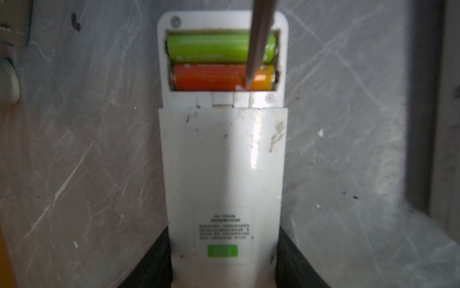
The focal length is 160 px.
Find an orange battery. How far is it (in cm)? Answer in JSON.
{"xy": [192, 77], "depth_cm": 6.7}
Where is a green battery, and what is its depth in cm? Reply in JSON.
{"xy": [218, 48], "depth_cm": 6.5}
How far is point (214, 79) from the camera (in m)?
0.067
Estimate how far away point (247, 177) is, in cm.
7.2
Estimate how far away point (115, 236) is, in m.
0.165
